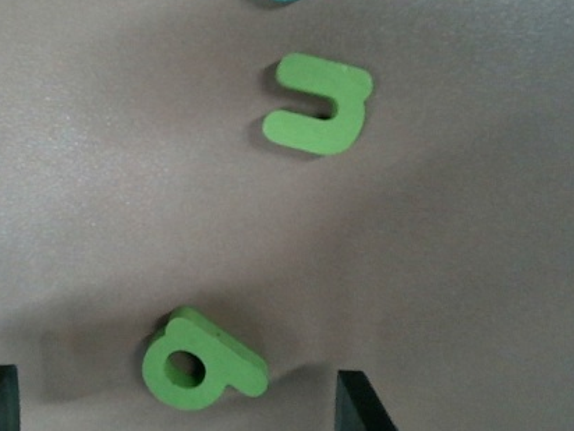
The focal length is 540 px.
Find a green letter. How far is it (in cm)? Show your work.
Location: (201, 363)
Endpoints: (177, 408), (228, 335)
Span in pixels = √((228 - 177)² + (408 - 335)²) = 89 px
Actual span ≈ 2.5 cm
Depth = focal length · actual span / span in pixels = 540 · 2.5 / 89 = 15.2 cm
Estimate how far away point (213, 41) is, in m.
0.142
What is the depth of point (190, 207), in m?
0.149
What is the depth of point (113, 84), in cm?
14.5
